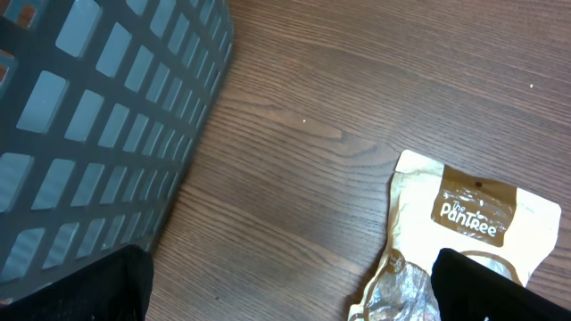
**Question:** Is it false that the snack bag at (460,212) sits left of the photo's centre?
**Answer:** Yes

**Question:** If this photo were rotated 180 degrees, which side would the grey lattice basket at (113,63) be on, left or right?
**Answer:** Right

